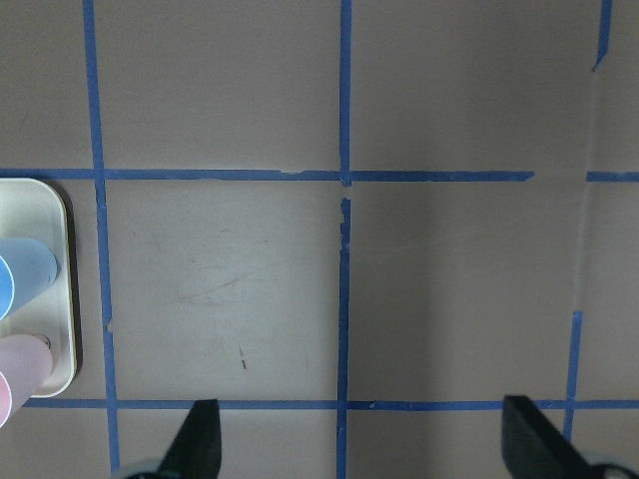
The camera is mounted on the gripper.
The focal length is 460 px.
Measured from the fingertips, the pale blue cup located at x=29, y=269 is 37.0 cm away.
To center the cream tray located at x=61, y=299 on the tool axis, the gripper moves 27.8 cm to the left and 3.6 cm down.
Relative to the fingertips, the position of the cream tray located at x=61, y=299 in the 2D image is higher.
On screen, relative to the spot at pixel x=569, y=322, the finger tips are lower.
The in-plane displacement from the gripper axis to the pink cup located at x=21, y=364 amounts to 29.0 cm to the left and 8.5 cm down.
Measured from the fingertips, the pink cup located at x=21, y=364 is 39.4 cm away.
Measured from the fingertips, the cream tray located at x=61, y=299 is 41.3 cm away.
